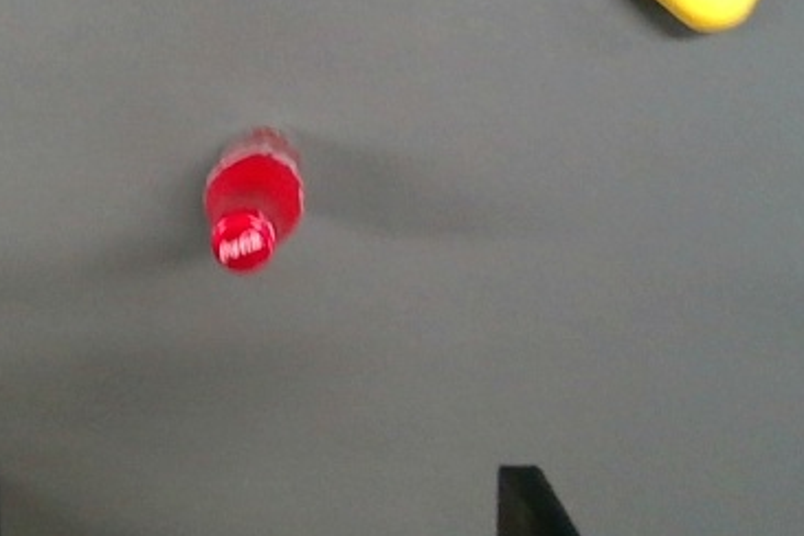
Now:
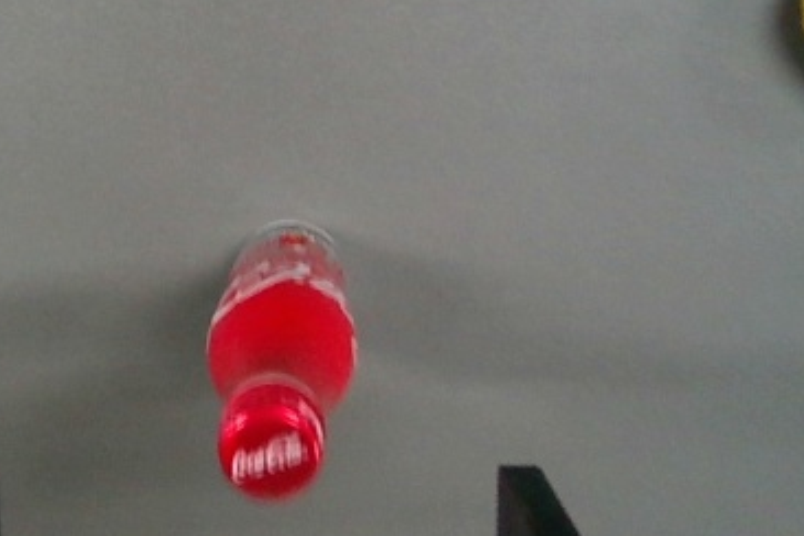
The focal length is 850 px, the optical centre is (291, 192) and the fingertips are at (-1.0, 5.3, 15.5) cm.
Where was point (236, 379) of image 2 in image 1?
[223, 216]
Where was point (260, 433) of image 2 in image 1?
[235, 232]
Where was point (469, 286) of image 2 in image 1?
[393, 166]
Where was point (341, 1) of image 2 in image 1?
out of view
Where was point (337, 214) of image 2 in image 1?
[296, 116]
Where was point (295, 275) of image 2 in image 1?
[262, 151]
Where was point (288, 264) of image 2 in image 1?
[257, 144]
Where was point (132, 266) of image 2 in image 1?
[150, 160]
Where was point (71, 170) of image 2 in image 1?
[101, 90]
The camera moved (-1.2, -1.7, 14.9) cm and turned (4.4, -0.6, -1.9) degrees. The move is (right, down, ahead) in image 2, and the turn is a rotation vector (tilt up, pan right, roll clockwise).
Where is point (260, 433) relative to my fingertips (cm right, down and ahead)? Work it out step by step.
Same point in image 1: (235, 232)
Lens distortion: small
With the camera's turn undone = (235, 232) rotated by (-4.4, 0.6, 1.9) degrees = (241, 296)
Shift in y = 296 - 433 = -137 px
Pixels from centre = 296 - 192 = 104 px
Depth = (focal length * move down - pixels from centre * move ahead) / shift = (850 * (-1.7) - 104 * 14.9) / (-137) = (-1445 - 1549.6) / (-137) = -2994.6 / (-137) = 21.9 cm
Right of the camera = (x - centre x) * depth / focal length = (260 - 291) * 21.9 / 850 = -0.8 cm
Down from the camera = (y - centre y) * depth / focal length = (433 - 192) * 21.9 / 850 = 6.2 cm
From the fingertips = (right, down, depth) - fingertips = (-0.8, 6.2, 21.9) - (-1.0, 5.3, 15.5) = (0.2, 0.9, 6.4) cm
Between the fingers? no
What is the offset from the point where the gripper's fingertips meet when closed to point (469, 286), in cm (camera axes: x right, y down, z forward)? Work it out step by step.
Same point in image 1: (393, 166)
Lens distortion: small
With the camera's turn undone = (393, 166) rotated by (-4.4, 0.6, 1.9) degrees = (402, 235)
Shift in x = 402 - 469 = -67 px
Pixels from centre = 402 - 291 = 111 px
Depth = (focal length * move right - pixels from centre * move ahead) / shift = (850 * (-1.2) - 111 * 14.9) / (-67) = (-1020 - 1653.9) / (-67) = -2673.9 / (-67) = 39.9 cm
Right of the camera = (x - centre x) * depth / focal length = (469 - 291) * 39.9 / 850 = 8.4 cm
Down from the camera = (y - centre y) * depth / focal length = (286 - 192) * 39.9 / 850 = 4.4 cm
From the fingertips = (right, down, depth) - fingertips = (8.4, 4.4, 39.9) - (-1.0, 5.3, 15.5) = (9.4, -0.9, 24.4) cm
Between the fingers? no
